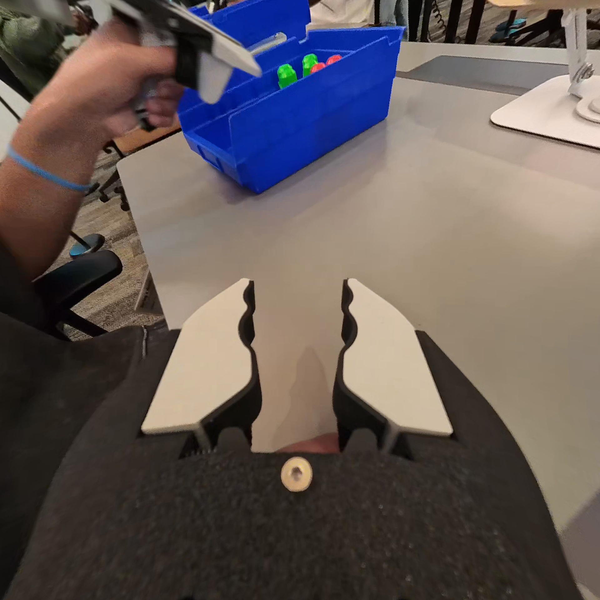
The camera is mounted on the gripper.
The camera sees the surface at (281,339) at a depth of 0.222 m.
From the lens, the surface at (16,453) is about 0.201 m away.
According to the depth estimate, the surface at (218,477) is 0.049 m from the camera.
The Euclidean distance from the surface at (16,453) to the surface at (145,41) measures 0.398 m.
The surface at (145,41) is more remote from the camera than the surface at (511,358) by 0.084 m.
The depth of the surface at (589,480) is 0.134 m.
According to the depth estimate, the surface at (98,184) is 2.421 m from the camera.
